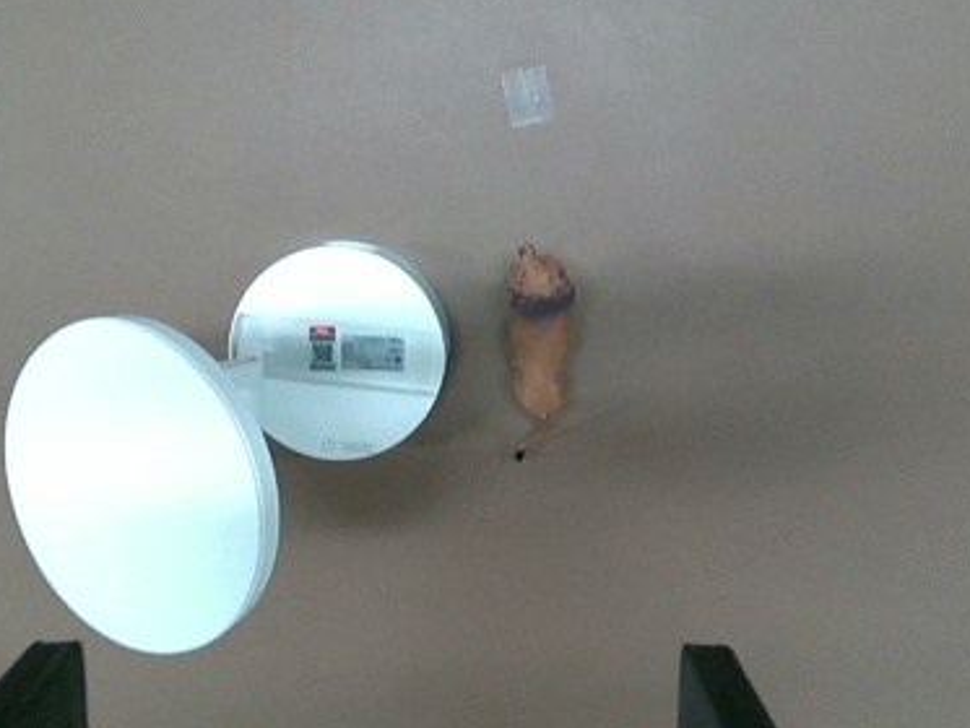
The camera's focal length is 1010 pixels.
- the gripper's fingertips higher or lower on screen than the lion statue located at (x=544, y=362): lower
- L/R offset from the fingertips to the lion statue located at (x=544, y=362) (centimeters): right: 5.7
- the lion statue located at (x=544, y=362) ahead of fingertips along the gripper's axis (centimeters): 34.7
